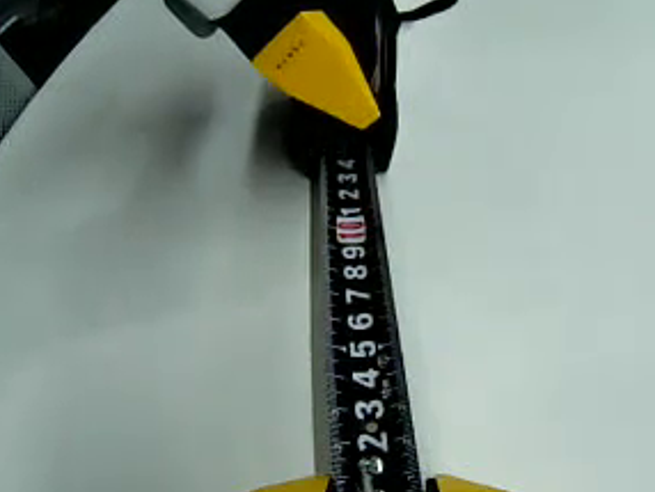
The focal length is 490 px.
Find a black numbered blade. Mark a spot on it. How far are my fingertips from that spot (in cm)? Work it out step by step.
Where the fingertips would meet: at (400, 462), depth ≈ 12.5 cm
Black numbered blade: at (369, 422), depth ≈ 12.2 cm
Forward = object depth − fingertip depth = 12.2 − 12.5 = -0.3 cm
Right of the fingertips ≈ -0.8 cm
Down from the fingertips ≈ -1.4 cm
Distance = √(forward² + right² + down²) = √((-0.3)² + (-0.8)² + (-1.4)²) = 1.6 cm
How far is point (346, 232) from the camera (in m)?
0.17
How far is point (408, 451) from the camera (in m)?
0.12
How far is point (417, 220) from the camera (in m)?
0.20
